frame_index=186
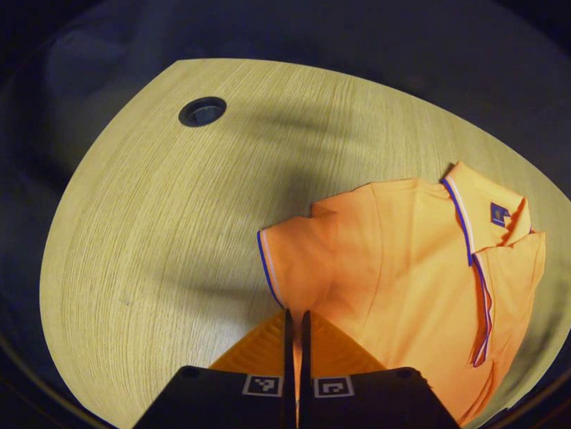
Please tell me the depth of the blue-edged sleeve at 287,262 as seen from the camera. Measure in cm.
15.9 centimetres.
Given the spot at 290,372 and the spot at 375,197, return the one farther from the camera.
The spot at 375,197.
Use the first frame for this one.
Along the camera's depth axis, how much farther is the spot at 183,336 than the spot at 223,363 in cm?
7.6 centimetres.
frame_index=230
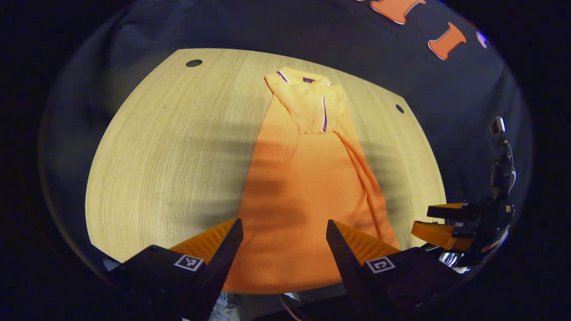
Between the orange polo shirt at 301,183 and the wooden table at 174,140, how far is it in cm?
27.6 centimetres.
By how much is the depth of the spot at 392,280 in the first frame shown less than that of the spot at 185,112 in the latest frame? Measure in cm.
15.0 centimetres.
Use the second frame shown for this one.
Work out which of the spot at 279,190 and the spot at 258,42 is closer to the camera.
The spot at 279,190.
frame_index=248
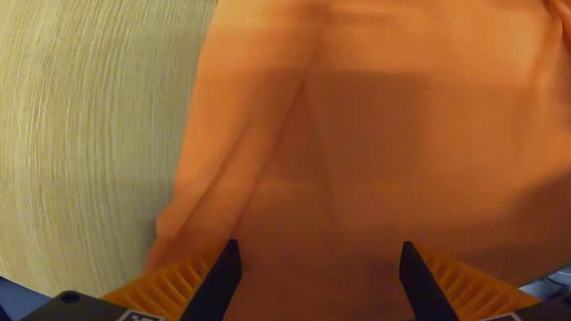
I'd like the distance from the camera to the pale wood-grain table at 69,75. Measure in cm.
16.3 centimetres.
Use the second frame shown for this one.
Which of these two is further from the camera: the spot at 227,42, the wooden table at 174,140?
The spot at 227,42.
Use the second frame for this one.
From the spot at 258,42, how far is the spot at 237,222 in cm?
65.5 centimetres.
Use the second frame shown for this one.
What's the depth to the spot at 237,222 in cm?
14.4 centimetres.
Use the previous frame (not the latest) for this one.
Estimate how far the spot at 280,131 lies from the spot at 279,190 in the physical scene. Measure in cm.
14.8 centimetres.
